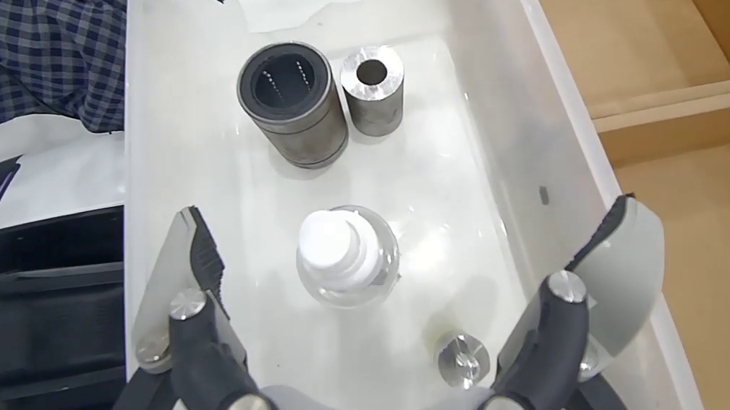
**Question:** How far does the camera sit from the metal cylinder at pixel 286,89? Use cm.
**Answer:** 20.7 cm

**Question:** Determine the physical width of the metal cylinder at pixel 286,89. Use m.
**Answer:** 0.046 m

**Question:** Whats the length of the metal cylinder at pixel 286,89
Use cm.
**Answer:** 7.8 cm

